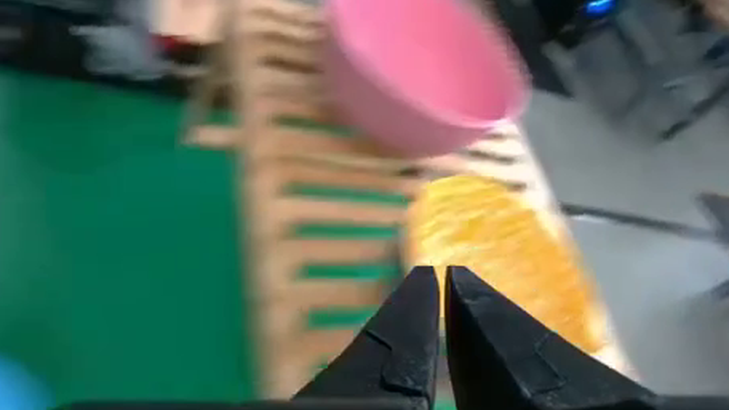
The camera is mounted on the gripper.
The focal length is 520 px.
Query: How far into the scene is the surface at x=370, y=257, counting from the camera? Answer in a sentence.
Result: Seen from the camera, the surface at x=370, y=257 lies at a depth of 30.1 cm.
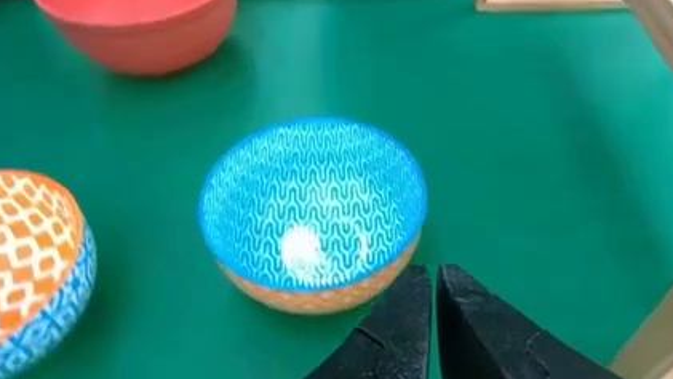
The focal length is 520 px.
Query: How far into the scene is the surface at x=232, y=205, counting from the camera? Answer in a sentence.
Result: Seen from the camera, the surface at x=232, y=205 lies at a depth of 30.1 cm.
